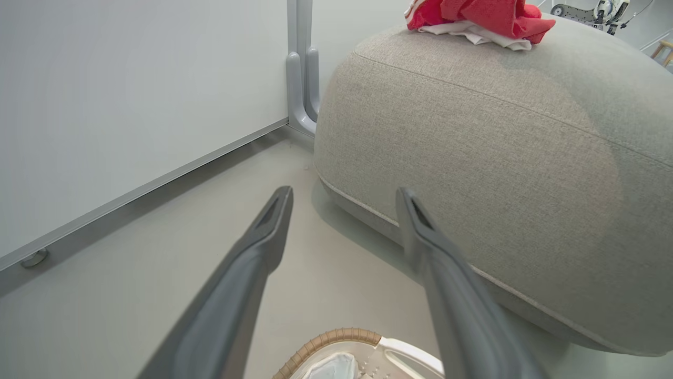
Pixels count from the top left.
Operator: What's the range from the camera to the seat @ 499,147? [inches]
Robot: 10.6
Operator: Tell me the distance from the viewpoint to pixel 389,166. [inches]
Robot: 13.8
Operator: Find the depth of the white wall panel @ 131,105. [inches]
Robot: 15.0
